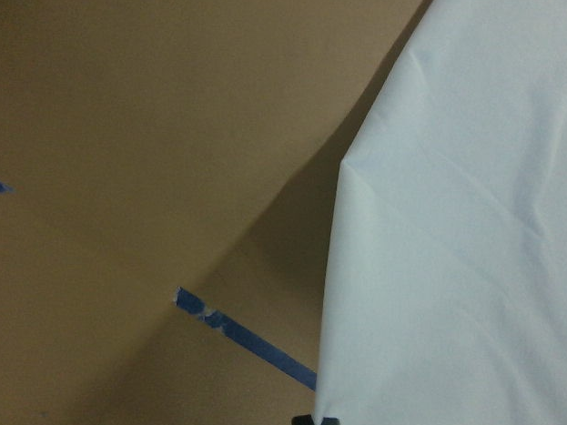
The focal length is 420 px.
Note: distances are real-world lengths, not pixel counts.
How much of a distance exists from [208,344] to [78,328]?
2.83 inches

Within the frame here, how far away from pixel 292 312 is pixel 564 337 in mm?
225

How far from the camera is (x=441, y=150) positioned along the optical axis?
0.29m

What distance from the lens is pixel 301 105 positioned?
26.0cm

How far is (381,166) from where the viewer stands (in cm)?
27.5

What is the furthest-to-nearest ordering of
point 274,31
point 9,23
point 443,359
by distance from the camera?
point 443,359 → point 274,31 → point 9,23

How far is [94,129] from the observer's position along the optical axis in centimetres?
22.7

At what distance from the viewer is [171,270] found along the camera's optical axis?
0.24 metres

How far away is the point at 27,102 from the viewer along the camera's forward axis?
21.6cm

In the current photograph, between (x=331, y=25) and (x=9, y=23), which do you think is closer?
(x=9, y=23)

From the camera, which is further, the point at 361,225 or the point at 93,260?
the point at 361,225

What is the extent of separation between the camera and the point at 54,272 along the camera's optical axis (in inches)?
8.85

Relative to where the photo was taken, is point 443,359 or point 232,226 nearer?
point 232,226

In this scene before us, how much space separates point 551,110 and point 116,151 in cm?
30.9

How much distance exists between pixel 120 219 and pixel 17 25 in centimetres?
11.0

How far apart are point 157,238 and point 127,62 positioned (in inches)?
3.84

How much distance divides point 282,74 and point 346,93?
0.141ft

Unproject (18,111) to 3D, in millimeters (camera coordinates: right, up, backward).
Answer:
(-134, 51, -215)

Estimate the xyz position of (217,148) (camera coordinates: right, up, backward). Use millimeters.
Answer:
(-38, 37, -247)

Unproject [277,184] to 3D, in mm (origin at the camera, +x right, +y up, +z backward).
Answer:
(-4, 17, -259)

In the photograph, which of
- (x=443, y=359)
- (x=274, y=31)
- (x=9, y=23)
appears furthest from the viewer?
(x=443, y=359)

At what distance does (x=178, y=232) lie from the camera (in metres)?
0.24

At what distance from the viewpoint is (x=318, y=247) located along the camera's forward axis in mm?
269
